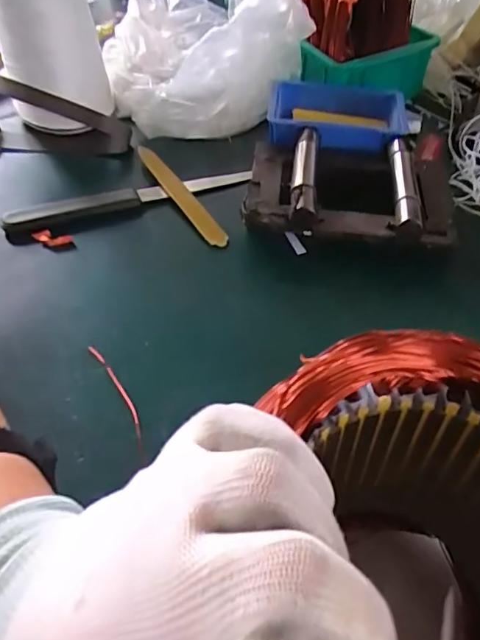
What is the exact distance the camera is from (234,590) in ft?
0.356

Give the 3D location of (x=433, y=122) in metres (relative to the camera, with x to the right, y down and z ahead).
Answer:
(0.255, -0.258, 0.655)

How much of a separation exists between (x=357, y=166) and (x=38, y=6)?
1.192ft

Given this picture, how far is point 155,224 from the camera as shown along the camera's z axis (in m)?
0.508

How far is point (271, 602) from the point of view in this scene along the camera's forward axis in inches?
4.11

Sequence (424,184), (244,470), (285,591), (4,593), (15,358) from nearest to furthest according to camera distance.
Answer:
(285,591), (244,470), (4,593), (15,358), (424,184)

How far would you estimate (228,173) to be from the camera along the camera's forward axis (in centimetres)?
55.3

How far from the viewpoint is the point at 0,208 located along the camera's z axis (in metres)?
0.519

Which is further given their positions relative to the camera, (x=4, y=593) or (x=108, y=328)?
(x=108, y=328)

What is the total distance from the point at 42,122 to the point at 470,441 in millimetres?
581

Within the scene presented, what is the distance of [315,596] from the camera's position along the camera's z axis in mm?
105

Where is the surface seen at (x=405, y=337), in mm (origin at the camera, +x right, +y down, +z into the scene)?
(58, 6, 175)

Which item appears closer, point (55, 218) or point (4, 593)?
point (4, 593)

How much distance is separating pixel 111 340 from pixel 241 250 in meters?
0.149

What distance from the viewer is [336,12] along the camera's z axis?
23.74 inches

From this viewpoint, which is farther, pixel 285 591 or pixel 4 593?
pixel 4 593

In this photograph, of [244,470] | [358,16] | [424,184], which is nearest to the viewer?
[244,470]

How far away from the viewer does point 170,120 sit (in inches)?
22.66

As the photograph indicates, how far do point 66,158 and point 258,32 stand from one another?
0.806 ft

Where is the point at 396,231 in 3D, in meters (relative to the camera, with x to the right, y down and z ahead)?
(0.140, -0.078, 0.447)

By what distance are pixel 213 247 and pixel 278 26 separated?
237 mm

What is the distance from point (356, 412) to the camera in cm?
19.8

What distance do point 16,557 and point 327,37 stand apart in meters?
0.622
